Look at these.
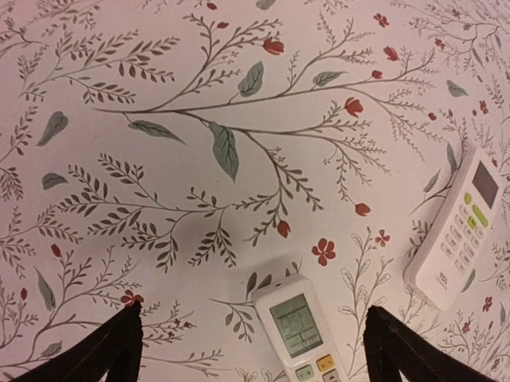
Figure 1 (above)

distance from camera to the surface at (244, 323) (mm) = 157
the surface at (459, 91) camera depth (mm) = 202
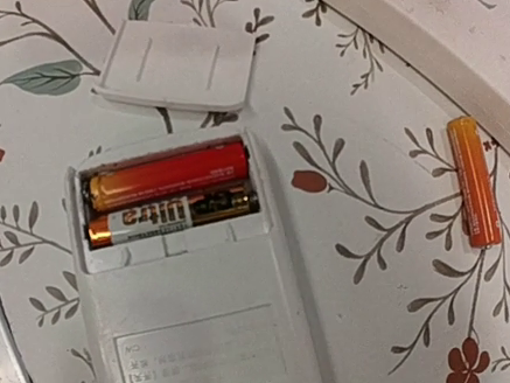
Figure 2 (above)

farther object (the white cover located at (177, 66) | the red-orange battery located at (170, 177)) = white cover
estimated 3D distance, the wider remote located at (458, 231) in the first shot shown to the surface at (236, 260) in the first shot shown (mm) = 167
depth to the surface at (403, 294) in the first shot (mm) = 171
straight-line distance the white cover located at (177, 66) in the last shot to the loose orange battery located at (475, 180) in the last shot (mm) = 103
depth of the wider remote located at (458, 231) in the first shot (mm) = 165
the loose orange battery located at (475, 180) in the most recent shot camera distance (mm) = 114
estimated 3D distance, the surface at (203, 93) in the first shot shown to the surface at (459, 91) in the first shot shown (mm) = 241
